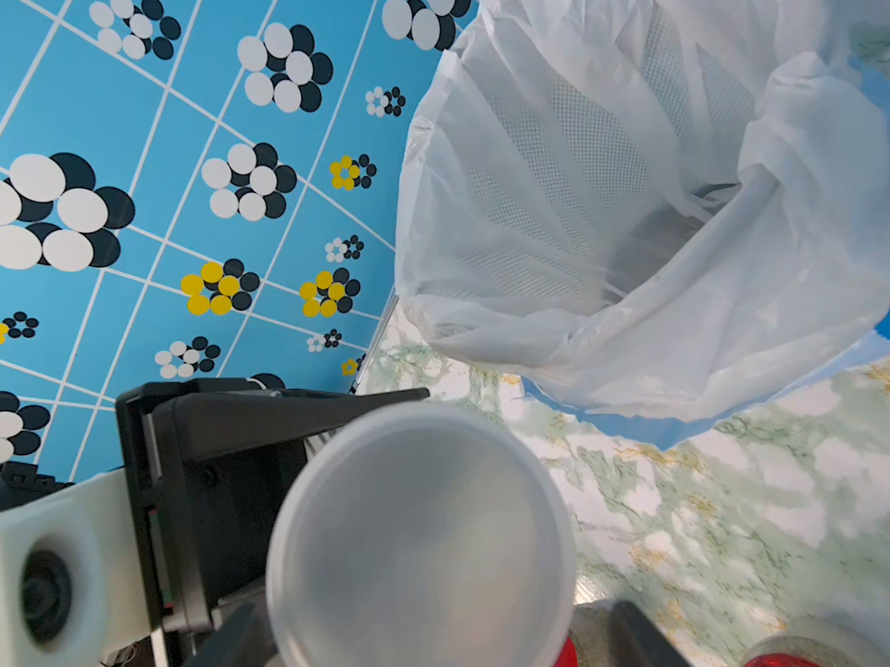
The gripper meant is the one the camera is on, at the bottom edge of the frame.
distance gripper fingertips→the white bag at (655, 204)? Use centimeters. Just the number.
43.9
